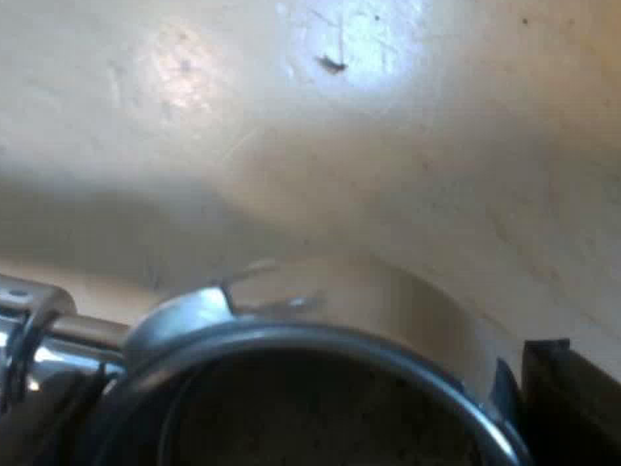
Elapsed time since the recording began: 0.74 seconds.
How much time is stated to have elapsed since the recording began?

0.74 seconds

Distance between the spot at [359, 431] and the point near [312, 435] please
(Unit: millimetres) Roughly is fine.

7 millimeters

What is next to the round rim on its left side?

A shiny metal cylindrical part

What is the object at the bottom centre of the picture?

It is a round metal rim surrounding a dark interior.

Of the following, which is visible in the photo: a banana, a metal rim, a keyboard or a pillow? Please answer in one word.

Rim

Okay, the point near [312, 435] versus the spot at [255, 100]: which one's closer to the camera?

The point near [312, 435]

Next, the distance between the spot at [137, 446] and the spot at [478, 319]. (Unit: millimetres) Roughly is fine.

68 millimeters

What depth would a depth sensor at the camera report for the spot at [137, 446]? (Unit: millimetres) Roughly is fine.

110 millimeters

